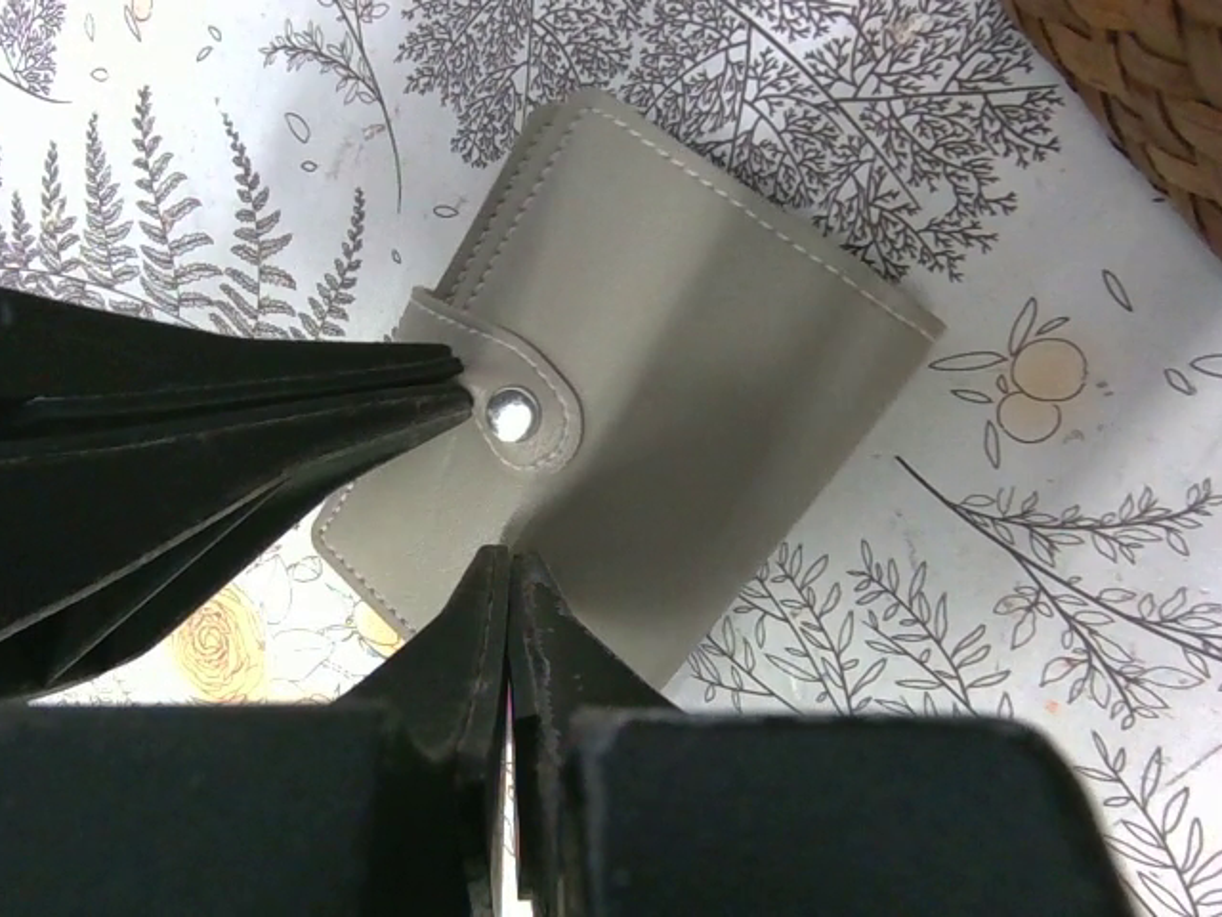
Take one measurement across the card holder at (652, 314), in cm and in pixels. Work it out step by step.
True size ≈ 8.0 cm
Edges: (411, 298), (775, 541)
Apparent size = √((775 − 411)² + (541 − 298)²) = 438 px
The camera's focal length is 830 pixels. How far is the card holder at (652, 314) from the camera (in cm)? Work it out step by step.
Distance = focal length × true size ÷ apparent size = 830 × 8.0 ÷ 438 = 15.2 cm
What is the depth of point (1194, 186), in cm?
10.1
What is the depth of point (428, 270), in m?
0.172
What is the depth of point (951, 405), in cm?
13.2
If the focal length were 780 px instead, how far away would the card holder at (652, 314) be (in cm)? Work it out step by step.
Distance = focal length × true size ÷ apparent size = 780 × 8.0 ÷ 438 = 14.2 cm
